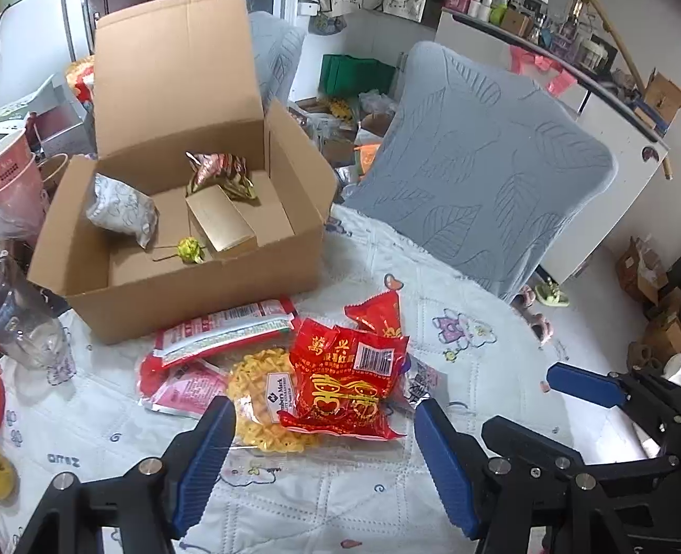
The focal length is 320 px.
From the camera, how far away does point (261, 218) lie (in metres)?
0.38

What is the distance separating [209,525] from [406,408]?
0.613 feet

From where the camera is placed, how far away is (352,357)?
236 millimetres

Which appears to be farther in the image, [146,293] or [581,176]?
[581,176]

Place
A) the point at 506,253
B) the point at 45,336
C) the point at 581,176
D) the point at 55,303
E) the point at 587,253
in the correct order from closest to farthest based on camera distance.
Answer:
the point at 45,336, the point at 55,303, the point at 581,176, the point at 506,253, the point at 587,253

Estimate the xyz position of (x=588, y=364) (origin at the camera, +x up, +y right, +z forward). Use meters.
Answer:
(-0.371, 1.219, 1.179)

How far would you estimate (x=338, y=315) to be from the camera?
1.016ft

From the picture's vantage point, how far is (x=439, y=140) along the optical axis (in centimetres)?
56.4

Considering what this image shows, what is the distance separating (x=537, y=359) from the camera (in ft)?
1.04

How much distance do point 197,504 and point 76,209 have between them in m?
0.33

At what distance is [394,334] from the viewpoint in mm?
274

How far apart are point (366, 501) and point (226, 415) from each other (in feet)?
0.59

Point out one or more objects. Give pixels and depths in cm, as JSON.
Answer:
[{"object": "grey patterned bag", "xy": [121, 208], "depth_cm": 29.1}, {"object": "cardboard box", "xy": [197, 297], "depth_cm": 25.7}, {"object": "red packet", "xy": [349, 381], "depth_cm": 23.0}, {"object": "small tan carton", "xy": [218, 218], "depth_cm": 31.8}, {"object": "small red pouch", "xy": [375, 313], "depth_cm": 27.9}, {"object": "quilted tablecloth", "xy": [323, 538], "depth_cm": 18.4}]

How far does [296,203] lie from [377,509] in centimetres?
30.0

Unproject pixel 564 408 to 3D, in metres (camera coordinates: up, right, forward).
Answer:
(-0.136, 0.256, 0.276)

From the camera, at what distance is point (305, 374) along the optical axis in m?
0.23

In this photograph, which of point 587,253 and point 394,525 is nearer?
point 394,525

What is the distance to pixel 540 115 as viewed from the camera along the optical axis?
0.45 meters
